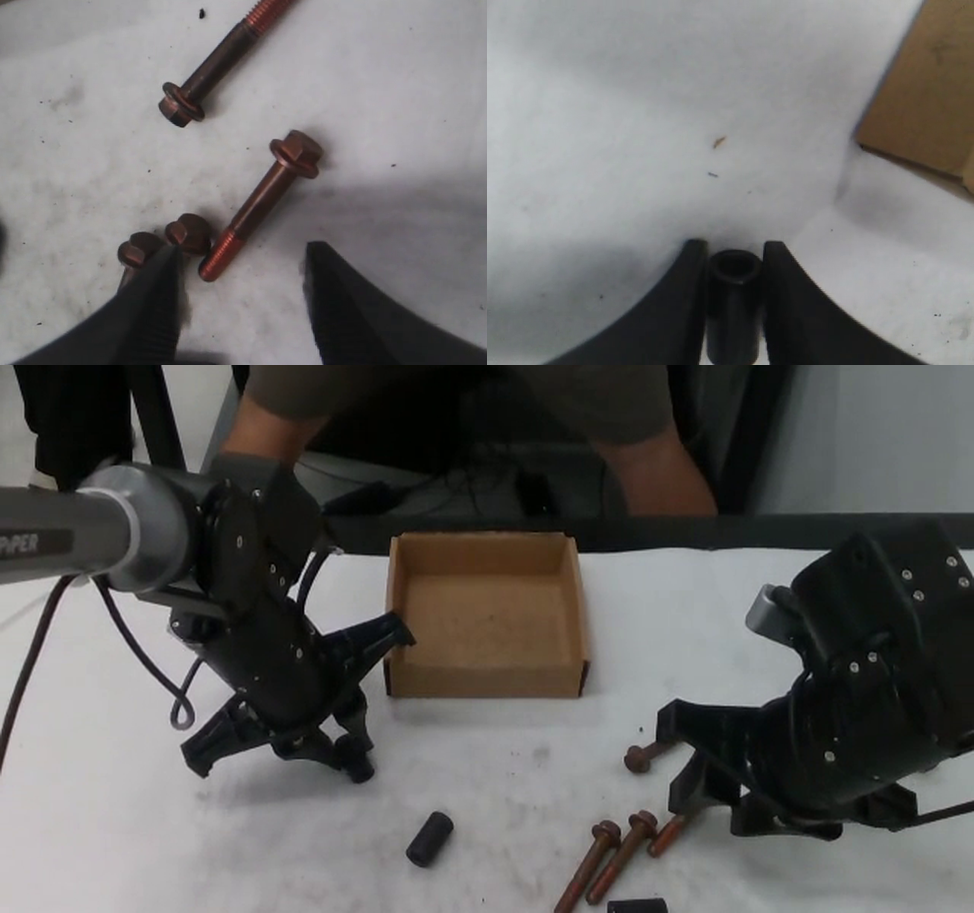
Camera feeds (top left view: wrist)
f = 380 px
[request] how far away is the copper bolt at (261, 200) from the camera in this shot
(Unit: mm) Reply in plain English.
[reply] The copper bolt at (261, 200) sits 141 millimetres from the camera.
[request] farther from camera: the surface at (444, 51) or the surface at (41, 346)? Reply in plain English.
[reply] Measured from the camera, the farther of the surface at (444, 51) and the surface at (41, 346) is the surface at (41, 346).
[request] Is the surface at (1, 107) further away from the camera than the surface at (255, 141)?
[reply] Yes
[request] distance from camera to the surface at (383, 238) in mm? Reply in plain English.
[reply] The surface at (383, 238) sits 137 millimetres from the camera.
